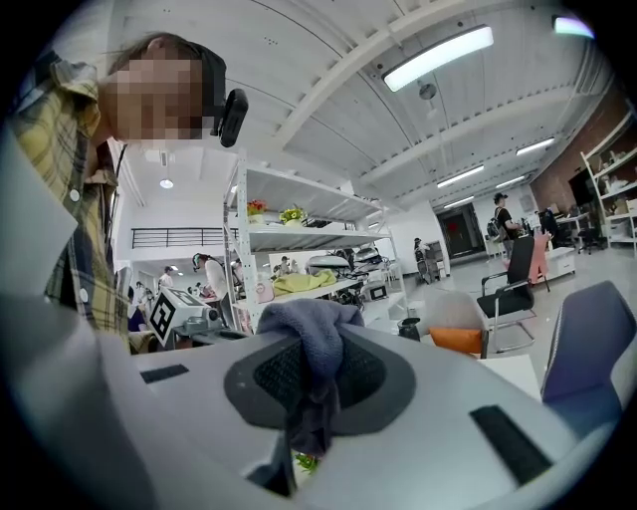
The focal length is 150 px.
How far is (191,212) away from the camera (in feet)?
16.027

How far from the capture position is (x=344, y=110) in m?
1.439

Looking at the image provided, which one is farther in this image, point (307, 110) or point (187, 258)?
point (187, 258)

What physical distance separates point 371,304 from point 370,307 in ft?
0.386

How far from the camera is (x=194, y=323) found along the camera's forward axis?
16.6 centimetres

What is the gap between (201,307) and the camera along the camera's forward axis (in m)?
0.193

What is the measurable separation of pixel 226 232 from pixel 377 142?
8.195 ft

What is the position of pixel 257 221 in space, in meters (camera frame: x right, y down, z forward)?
(-0.390, -0.159, 0.824)

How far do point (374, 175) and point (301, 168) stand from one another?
5.165 ft

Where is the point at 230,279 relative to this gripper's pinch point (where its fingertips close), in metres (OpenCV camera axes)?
(-0.755, 0.195, 0.985)

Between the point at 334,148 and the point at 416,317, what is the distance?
9.011ft

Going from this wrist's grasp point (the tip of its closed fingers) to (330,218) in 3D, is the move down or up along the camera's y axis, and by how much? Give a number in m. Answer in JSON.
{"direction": "up", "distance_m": 0.497}

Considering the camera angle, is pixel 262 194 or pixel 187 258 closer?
pixel 262 194

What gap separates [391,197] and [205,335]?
4954mm

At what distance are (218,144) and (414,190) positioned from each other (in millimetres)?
4806

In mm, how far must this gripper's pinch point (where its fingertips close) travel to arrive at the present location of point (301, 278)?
1036

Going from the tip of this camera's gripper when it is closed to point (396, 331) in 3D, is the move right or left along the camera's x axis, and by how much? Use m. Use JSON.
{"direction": "right", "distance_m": 0.920}

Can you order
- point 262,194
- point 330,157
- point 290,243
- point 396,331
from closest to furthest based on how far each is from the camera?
point 262,194, point 290,243, point 396,331, point 330,157

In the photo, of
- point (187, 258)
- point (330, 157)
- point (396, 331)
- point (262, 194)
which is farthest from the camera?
point (187, 258)

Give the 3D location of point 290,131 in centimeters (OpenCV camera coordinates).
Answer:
(-39.5, -134.9, 145.8)

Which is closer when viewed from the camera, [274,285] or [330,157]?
[274,285]

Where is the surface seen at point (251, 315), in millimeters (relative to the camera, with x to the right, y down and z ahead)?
(-351, 320, 647)

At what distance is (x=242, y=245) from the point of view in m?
0.706

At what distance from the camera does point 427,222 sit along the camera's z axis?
15.323ft

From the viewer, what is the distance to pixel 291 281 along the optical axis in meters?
1.072

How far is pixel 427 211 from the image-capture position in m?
4.653

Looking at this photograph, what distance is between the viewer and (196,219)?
5031mm
